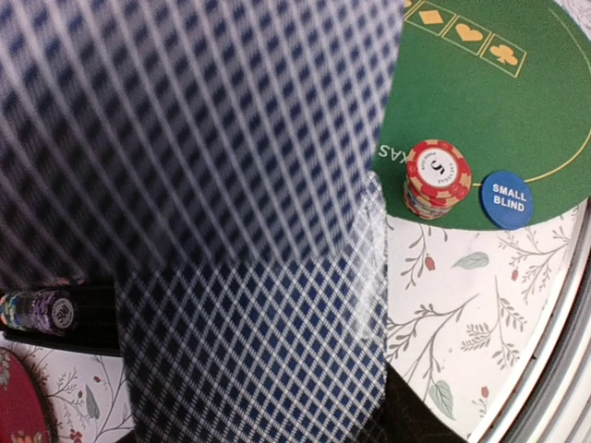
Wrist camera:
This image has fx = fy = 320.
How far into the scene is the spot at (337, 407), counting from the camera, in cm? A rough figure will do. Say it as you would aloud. Six centimetres
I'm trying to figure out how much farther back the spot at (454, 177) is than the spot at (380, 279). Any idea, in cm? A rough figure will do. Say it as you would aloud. Eleven centimetres
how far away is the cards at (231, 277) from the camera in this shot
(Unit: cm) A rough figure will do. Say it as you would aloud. Six centimetres
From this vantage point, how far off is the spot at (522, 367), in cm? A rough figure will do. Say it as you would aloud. Seventeen centimetres
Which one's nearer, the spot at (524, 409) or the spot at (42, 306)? The spot at (524, 409)
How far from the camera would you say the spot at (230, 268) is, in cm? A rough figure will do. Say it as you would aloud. Six centimetres
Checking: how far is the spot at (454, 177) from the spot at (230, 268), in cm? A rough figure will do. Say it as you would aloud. Seventeen centimetres
